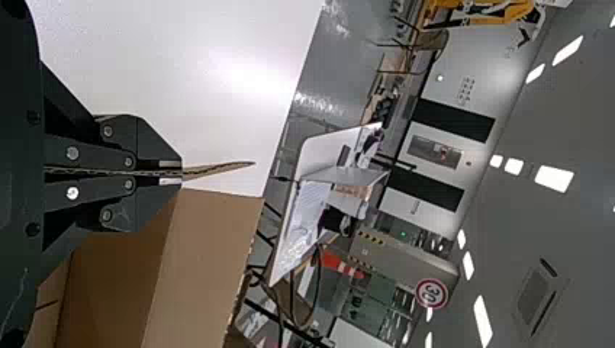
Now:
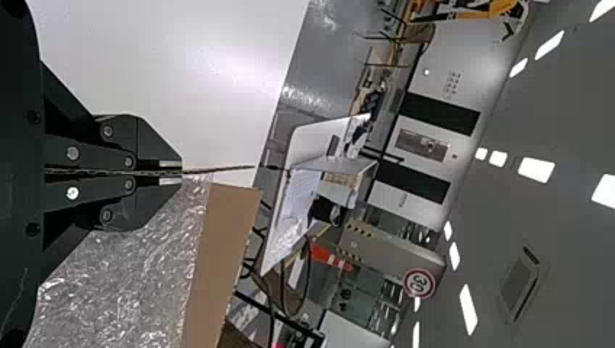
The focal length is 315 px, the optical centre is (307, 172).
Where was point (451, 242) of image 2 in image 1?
[465, 251]
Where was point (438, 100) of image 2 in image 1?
[451, 106]
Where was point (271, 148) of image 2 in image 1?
[281, 159]
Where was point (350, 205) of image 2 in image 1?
[360, 215]
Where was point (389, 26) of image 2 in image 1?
[402, 33]
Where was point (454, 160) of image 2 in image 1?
[468, 167]
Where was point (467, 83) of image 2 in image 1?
[482, 89]
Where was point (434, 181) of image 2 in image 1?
[447, 189]
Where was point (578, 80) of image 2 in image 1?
[598, 87]
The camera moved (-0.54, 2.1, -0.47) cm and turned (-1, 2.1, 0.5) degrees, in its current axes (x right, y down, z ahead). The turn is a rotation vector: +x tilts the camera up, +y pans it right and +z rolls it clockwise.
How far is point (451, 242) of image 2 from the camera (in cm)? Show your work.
Match in image 1: (465, 251)
Lens distortion: small
Without the rotation = (465, 251) rotated by (1, -2.1, -0.5) degrees = (451, 243)
Parallax in y = 243 - 242 = 1 px, too small to triangulate
Estimated depth ~ 782.1 cm
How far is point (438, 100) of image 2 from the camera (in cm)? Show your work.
Match in image 1: (451, 106)
Lens distortion: small
Without the rotation = (451, 106) rotated by (1, -2.1, -0.5) degrees = (437, 100)
Parallax in x = 437 - 438 = -1 px, too small to triangulate
Estimated depth ~ 921.1 cm
